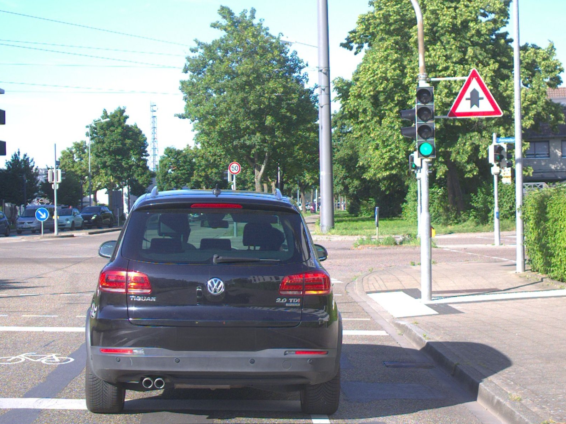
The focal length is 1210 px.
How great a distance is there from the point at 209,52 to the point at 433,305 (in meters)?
50.9

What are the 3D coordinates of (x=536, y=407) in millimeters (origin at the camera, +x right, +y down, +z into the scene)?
(1806, 1387, 8657)

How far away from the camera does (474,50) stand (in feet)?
163

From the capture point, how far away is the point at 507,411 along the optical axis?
892 cm

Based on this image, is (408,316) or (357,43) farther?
(357,43)

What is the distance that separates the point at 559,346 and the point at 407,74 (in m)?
36.0

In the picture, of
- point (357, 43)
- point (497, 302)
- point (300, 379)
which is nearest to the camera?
point (300, 379)

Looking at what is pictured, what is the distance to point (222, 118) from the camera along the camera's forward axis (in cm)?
6605

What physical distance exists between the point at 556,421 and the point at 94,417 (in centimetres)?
310

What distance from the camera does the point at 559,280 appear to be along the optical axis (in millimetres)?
20610

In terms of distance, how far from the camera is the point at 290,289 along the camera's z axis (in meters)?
8.01

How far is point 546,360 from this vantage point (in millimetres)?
11225

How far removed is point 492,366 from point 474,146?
37.8m

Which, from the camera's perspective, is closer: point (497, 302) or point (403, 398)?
point (403, 398)

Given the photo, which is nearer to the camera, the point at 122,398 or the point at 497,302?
the point at 122,398

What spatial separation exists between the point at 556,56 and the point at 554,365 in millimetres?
39757

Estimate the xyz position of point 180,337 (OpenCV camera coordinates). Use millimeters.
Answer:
(-669, 817, 7887)

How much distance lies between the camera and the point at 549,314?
15.6 metres

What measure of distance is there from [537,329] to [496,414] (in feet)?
15.4

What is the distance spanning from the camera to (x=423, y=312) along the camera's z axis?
56.2ft

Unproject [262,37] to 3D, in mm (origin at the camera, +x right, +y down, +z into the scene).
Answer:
(-1093, -9267, 64702)

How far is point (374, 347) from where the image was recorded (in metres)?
13.4

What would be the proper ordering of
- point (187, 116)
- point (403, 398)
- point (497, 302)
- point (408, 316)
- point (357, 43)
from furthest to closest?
point (187, 116)
point (357, 43)
point (497, 302)
point (408, 316)
point (403, 398)
